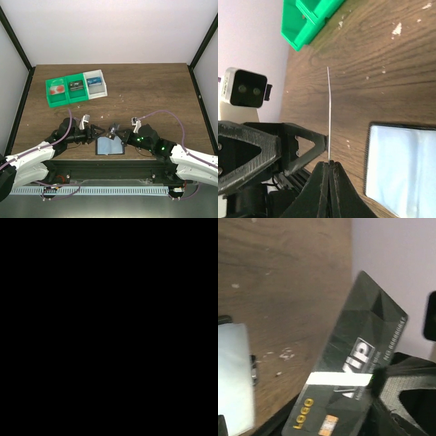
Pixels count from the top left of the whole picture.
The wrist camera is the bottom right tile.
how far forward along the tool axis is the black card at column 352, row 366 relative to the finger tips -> 4.0 centimeters.
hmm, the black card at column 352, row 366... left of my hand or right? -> Right.
